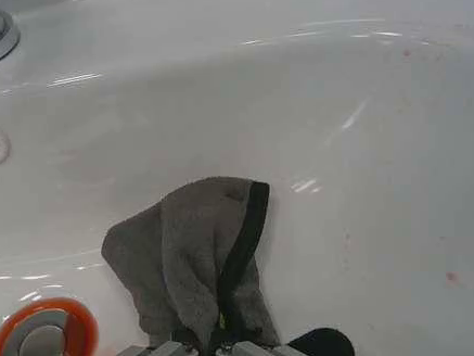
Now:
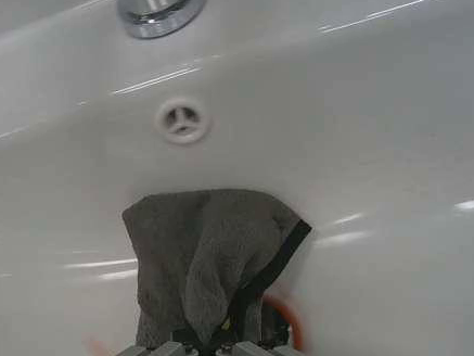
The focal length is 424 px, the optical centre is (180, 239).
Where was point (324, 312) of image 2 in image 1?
[103, 316]
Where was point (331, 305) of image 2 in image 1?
[109, 311]
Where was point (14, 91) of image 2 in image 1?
out of view
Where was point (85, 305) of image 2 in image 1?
out of view
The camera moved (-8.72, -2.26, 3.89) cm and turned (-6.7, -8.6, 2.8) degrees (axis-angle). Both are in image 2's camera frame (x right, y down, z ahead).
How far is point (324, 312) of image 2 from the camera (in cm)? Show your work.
Match in image 1: (103, 316)
Lens distortion: small
With the camera's turn undone = (103, 316) rotated by (6.7, 8.6, -2.8) degrees = (171, 267)
Parallax in x = 171 − 324 = -153 px
Pixels from centre = 171 − 180 = -9 px
Depth = (focal length × move right − pixels from centre × move ahead) ÷ parallax = (424 × (-8.72) − (-9) × 3.89) ÷ (-153) = (-3697.28 − (-35.01)) ÷ (-153) = -3662.27 ÷ (-153) = 23.9 cm
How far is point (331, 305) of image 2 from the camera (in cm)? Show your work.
Match in image 1: (109, 311)
Lens distortion: small
With the camera's turn undone = (109, 311) rotated by (6.7, 8.6, -2.8) degrees = (176, 262)
Parallax in x = 176 − 331 = -155 px
Pixels from centre = 176 − 180 = -4 px
Depth = (focal length × move right − pixels from centre × move ahead) ÷ parallax = (424 × (-8.72) − (-4) × 3.89) ÷ (-155) = (-3697.28 − (-15.56)) ÷ (-155) = -3681.72 ÷ (-155) = 23.8 cm
